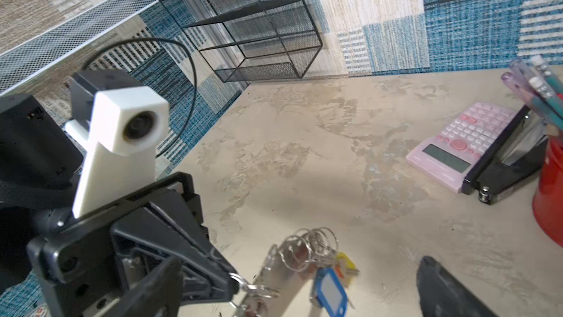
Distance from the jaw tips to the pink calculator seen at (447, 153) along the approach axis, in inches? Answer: 9.2 inches
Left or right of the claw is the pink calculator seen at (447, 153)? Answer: right
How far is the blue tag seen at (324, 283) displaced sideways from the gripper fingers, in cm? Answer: right: 1.9 centimetres
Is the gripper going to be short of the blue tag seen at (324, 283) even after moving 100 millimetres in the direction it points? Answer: no
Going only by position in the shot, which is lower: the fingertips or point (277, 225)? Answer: the fingertips
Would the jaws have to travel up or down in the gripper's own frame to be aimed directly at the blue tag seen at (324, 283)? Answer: down
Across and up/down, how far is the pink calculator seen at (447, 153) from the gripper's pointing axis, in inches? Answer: right: 8.3 inches, down: 3.6 inches
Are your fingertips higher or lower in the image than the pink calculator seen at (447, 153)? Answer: lower
